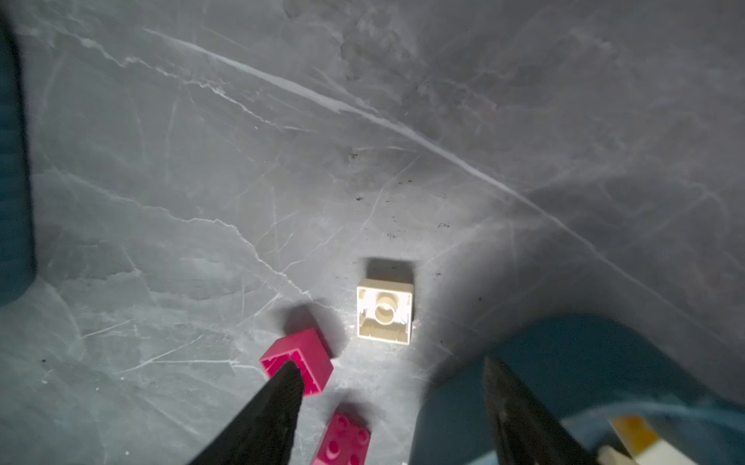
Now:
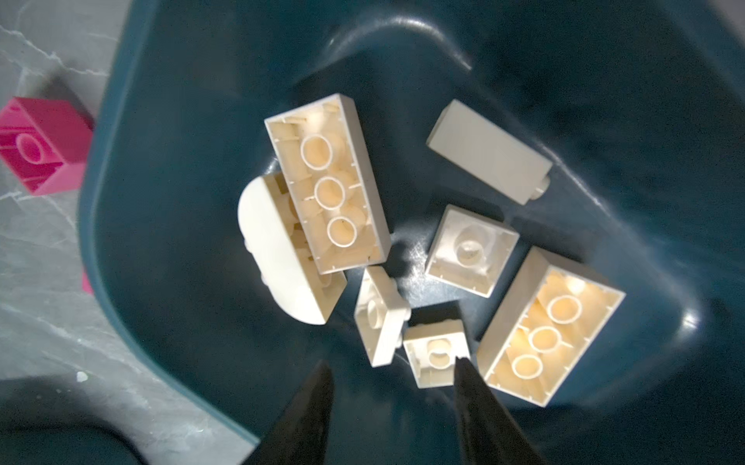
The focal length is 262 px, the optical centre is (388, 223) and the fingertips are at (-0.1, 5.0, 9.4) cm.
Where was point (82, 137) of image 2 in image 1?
[323, 359]
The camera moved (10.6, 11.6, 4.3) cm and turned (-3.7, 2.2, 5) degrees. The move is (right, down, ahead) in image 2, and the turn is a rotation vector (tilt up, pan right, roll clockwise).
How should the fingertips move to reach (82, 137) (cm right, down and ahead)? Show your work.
In image 1: (323, 359)
Lens distortion: small
Without the rotation = (323, 359) rotated by (3.7, -2.2, -5) degrees = (326, 345)
Disparity in x = 326 − 82 = 244 px
Pixels from centre = 326 − 388 = -62 px
Depth = (focal length × move right − pixels from centre × move ahead) ÷ disparity = (262 × 10.6 − (-62) × 4.3) ÷ 244 = (2777.2 − (-266.6)) ÷ 244 = 3043.8 ÷ 244 = 12.5 cm
Right of the camera ≈ -14.7 cm
Down from the camera ≈ -3.9 cm
Offset = (right, down, depth) − fingertips = (-14.7, -3.9, 12.5) − (-0.1, 5.0, 9.4) = (-14.6, -8.9, 3.1) cm
Is that point where the fingertips would close? no
